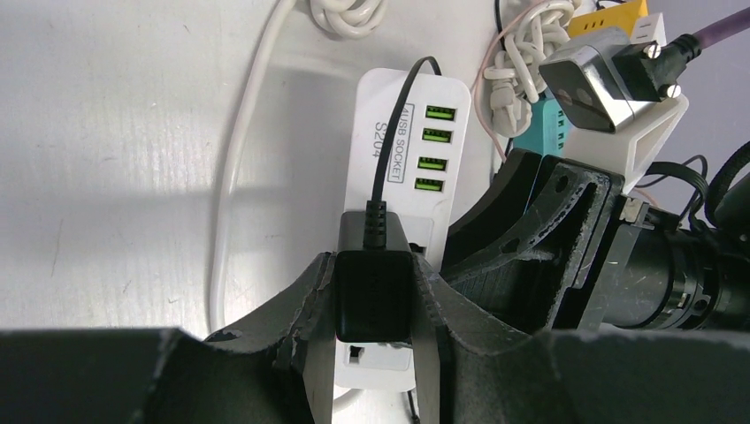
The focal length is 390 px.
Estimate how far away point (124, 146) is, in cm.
16.1
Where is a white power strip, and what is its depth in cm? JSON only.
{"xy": [373, 366], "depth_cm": 17.7}
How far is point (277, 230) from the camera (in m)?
0.21
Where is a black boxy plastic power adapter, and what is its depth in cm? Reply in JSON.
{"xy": [373, 271], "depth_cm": 12.5}
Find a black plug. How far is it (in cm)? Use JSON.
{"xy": [649, 65], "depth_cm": 15.4}
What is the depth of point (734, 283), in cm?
17.9
